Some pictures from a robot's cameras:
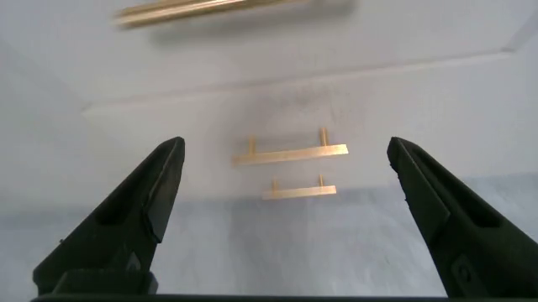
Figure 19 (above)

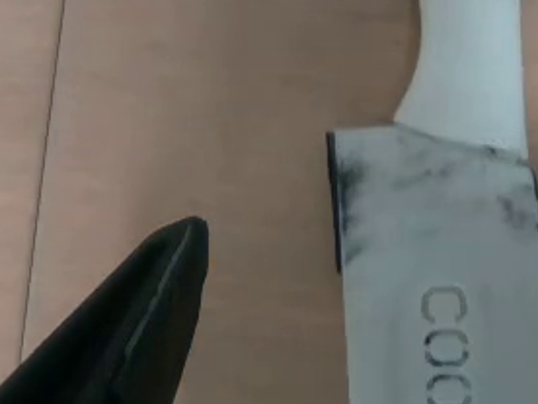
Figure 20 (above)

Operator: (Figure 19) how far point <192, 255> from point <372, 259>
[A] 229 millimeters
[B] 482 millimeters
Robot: B
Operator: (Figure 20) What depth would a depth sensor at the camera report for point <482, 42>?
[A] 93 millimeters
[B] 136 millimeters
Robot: B
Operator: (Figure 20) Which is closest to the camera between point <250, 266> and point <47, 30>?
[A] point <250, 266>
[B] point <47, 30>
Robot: A
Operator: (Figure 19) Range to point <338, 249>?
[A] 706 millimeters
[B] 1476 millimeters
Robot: A
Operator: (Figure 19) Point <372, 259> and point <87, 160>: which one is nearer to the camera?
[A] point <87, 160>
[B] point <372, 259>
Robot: A
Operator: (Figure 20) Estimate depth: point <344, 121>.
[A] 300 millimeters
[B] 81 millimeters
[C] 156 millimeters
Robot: C
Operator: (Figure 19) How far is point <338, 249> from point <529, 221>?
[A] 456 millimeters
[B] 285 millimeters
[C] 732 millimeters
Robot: A
